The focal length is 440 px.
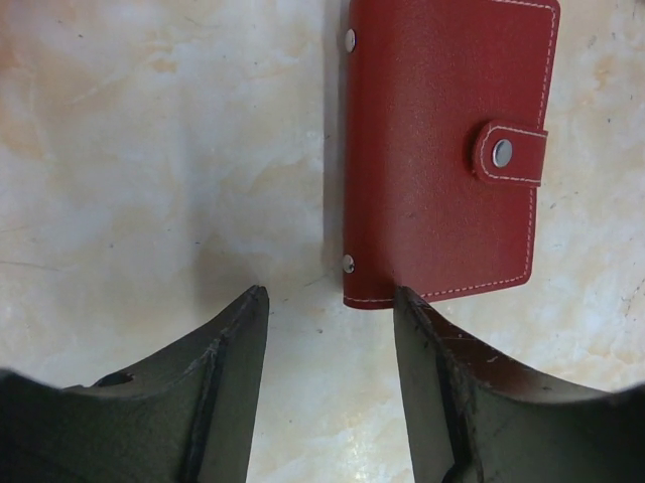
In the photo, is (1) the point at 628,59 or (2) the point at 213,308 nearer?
(2) the point at 213,308

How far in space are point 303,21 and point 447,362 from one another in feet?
0.376

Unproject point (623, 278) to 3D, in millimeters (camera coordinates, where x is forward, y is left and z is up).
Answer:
(223, -157, -19)

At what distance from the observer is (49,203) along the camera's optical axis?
12.6cm

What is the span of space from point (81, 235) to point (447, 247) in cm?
11.9

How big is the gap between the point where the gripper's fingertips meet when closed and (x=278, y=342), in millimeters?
28

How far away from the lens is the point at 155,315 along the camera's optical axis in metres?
0.143

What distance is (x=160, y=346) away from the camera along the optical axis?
146 millimetres

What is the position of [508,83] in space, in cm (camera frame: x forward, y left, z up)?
(14.7, -6.4, 5.4)

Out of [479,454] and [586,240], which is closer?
[479,454]

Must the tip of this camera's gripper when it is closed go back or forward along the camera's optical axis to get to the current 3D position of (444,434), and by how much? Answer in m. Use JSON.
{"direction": "back", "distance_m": 0.069}

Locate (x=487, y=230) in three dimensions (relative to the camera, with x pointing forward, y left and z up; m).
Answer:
(0.158, -0.060, 0.004)

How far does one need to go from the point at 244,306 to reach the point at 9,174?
0.075 metres

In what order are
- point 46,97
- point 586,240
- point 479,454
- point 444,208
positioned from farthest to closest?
1. point 586,240
2. point 444,208
3. point 46,97
4. point 479,454

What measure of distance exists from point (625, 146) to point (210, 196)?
19.4 cm

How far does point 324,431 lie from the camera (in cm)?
17.6

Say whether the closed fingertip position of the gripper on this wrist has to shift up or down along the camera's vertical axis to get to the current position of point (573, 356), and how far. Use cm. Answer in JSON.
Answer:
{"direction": "down", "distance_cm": 4.0}

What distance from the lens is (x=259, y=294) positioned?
0.138 m

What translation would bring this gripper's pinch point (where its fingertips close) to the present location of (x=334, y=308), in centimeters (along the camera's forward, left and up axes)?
(1.7, -0.2, -0.6)

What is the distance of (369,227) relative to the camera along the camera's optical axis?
145mm

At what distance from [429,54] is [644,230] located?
0.168 metres

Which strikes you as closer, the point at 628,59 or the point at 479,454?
the point at 479,454

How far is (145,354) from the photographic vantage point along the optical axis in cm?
14.5

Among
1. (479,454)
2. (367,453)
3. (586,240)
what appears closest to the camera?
(479,454)

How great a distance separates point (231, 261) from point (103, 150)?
0.051m

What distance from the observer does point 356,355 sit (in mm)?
174

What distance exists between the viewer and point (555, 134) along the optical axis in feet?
0.613
